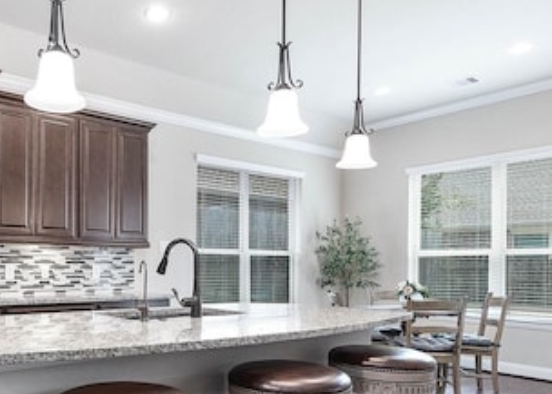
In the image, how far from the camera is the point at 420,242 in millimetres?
6724

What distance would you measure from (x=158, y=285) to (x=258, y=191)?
1.90m

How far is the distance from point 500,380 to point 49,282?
4.58 metres

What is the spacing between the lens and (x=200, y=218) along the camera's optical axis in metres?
5.41

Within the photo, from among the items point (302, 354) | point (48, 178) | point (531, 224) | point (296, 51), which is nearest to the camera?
point (302, 354)

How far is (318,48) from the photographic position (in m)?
4.89

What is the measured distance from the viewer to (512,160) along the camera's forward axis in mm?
6113

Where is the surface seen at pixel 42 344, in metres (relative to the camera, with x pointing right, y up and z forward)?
(-0.70, -0.44, 1.37)

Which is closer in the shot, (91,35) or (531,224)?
(91,35)

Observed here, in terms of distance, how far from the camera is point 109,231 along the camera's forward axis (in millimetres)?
4234

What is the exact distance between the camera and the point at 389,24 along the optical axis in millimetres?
4525

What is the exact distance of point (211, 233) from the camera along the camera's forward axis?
553 centimetres

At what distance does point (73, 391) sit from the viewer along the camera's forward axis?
56.2 inches

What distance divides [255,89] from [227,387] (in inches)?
172

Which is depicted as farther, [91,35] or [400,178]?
[400,178]

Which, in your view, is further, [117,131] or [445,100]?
[445,100]

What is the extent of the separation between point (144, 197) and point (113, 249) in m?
0.58

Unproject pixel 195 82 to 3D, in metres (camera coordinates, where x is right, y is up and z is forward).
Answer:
(-0.90, 1.18, 5.49)

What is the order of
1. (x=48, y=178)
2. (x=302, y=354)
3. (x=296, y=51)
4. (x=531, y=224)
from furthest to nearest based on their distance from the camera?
1. (x=531, y=224)
2. (x=296, y=51)
3. (x=48, y=178)
4. (x=302, y=354)

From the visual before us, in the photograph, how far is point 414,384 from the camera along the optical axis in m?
2.23

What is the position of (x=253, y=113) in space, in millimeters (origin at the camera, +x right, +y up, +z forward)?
(-325, 932, 6120)

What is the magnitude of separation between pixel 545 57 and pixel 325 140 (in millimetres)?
2477

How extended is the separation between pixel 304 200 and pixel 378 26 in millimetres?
2602
